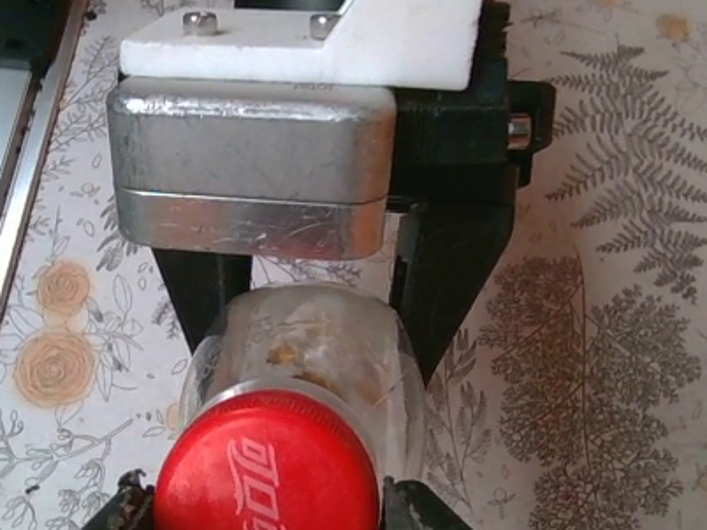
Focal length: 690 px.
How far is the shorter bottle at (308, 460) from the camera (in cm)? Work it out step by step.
Real size ~ 2.7 cm
Endpoints: (186, 425), (380, 481)
Size in the image = sqrt((380 - 186)**2 + (481 - 425)**2) = 202 px
Depth = focal length * real size / size in the image = 690 * 2.7 / 202 = 9.2 cm
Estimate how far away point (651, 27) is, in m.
0.402
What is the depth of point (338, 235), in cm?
9.9
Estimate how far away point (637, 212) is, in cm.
36.2
